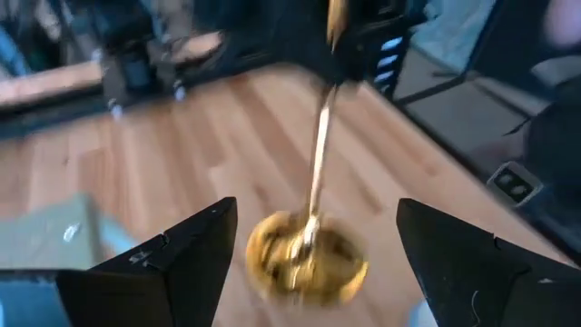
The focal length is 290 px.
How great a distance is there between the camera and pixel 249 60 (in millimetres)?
566

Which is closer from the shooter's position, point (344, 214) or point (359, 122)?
point (344, 214)

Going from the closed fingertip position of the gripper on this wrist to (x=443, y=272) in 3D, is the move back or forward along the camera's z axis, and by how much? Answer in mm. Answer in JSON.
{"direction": "back", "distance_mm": 30}

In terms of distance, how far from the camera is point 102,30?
0.411 metres

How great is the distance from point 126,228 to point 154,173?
3.44 inches

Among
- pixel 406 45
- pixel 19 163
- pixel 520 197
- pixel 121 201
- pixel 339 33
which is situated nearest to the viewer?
pixel 339 33

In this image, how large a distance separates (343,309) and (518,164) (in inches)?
10.19

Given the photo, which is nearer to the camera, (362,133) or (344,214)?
(344,214)

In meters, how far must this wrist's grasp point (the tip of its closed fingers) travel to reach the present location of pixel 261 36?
0.082

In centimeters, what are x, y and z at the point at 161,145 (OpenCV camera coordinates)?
(-19.9, -3.1, 44.6)

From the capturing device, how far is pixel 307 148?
1.434 ft

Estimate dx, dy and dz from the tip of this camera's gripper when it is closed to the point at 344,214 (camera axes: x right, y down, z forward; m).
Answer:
(0.054, 0.041, 0.253)

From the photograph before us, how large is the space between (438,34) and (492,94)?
62.0 cm

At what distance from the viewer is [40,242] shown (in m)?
0.177

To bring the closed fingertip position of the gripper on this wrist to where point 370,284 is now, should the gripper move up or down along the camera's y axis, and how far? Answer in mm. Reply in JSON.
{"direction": "down", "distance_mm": 105}

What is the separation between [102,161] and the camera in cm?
42.6

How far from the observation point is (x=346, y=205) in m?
0.370

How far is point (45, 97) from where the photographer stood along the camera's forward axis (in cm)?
49.9

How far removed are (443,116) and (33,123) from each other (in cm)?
188.8

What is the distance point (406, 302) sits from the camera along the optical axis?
293 millimetres

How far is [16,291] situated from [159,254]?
0.029 meters

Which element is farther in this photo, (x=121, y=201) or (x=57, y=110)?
(x=57, y=110)

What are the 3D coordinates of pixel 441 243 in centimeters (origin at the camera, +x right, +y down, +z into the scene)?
(4.1, 2.1, 8.0)

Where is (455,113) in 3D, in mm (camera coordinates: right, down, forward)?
(998, -320, 1792)

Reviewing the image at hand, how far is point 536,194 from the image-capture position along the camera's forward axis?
1.075 ft

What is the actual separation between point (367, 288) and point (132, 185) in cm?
32.4

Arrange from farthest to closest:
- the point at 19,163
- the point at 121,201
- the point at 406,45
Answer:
the point at 406,45, the point at 19,163, the point at 121,201
